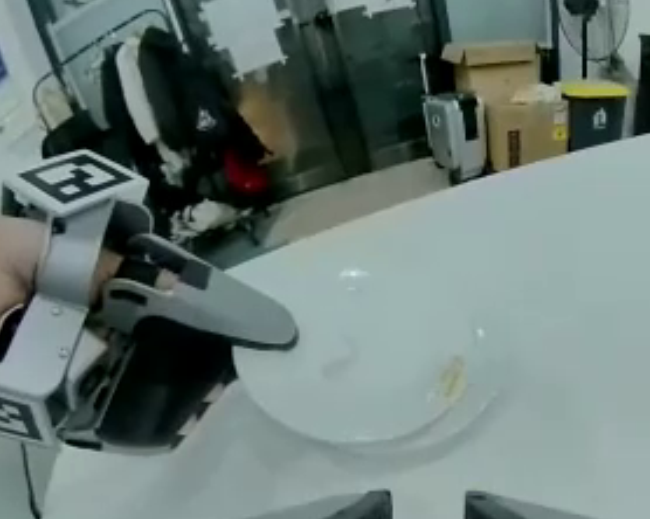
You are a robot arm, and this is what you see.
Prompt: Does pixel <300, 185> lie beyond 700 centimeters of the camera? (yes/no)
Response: No

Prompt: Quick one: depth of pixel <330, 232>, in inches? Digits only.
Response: 17.8

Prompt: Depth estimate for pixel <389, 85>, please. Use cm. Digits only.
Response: 254.9

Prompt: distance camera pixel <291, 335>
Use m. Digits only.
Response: 0.211

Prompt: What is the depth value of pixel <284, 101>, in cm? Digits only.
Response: 260.8

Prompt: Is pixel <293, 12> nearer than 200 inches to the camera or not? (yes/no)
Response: Yes

